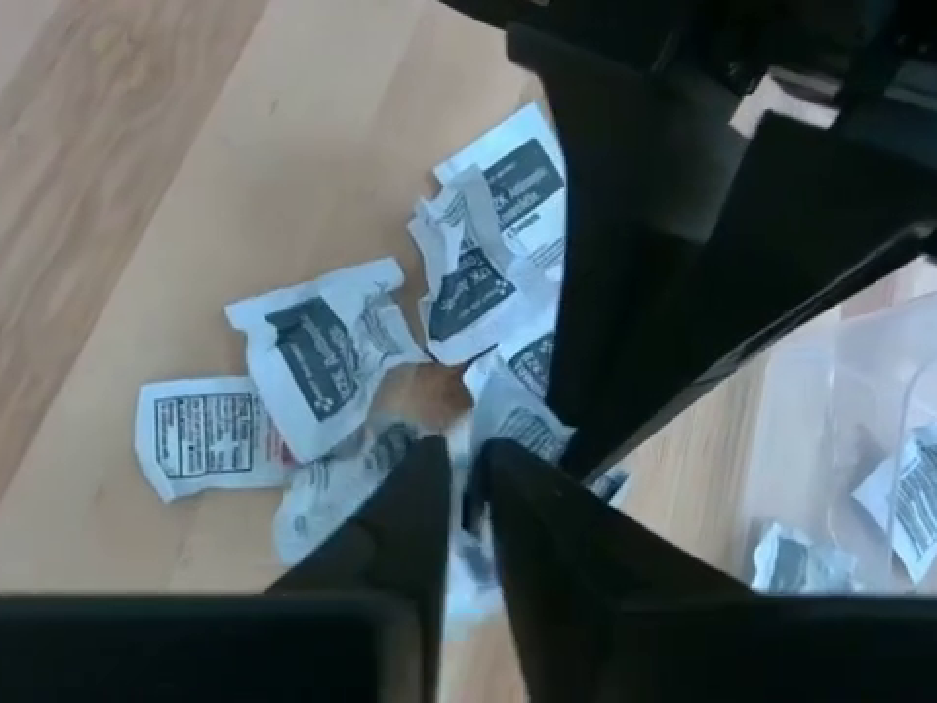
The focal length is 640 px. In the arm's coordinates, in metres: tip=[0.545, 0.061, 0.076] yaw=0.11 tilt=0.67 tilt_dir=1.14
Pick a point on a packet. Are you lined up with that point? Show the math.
Packet: pixel (323, 325)
Where the gripper would land if lowered straight down: (344, 468)
Gap right in the image ≈ -0.008 m
Gap up in the image ≈ 0.040 m
Image right, in the arm's axes = (cos(yaw), sin(yaw)) = (cos(0.11), sin(0.11)) = (0.994, 0.110)
Image up, in the arm's axes = (-sin(yaw), cos(yaw)) = (-0.110, 0.994)
Move = gap right × image right + gap up × image up = -0.008 × (0.994, 0.110) + 0.040 × (-0.110, 0.994) = (-0.012, 0.039) m
Goal = tip + move = (0.545, 0.061) + (-0.012, 0.039) = (0.533, 0.100) m
Distance to move = √((-0.012)² + 0.039²) = 0.041 m
Lined up (within 0.02 m)? 0.041 ≥ 0.02, so no
